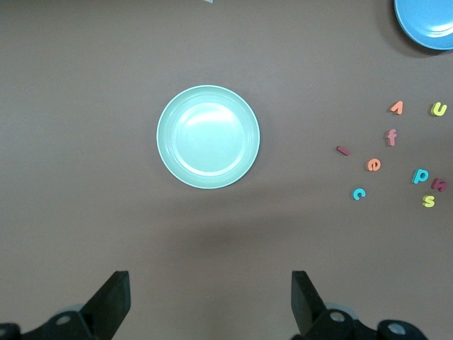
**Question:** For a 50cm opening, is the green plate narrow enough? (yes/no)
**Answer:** Yes.

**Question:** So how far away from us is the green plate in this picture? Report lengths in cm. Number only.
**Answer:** 54.5

